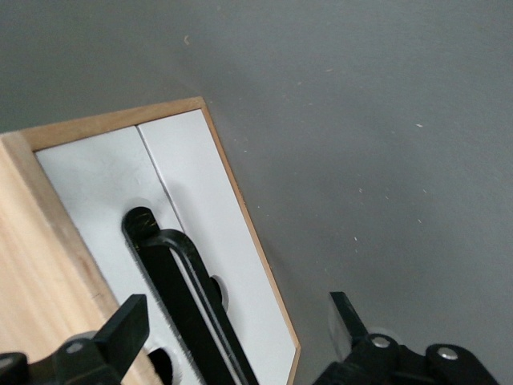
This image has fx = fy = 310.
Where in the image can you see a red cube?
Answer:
No red cube in view, so I can't say.
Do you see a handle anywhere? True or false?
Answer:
True
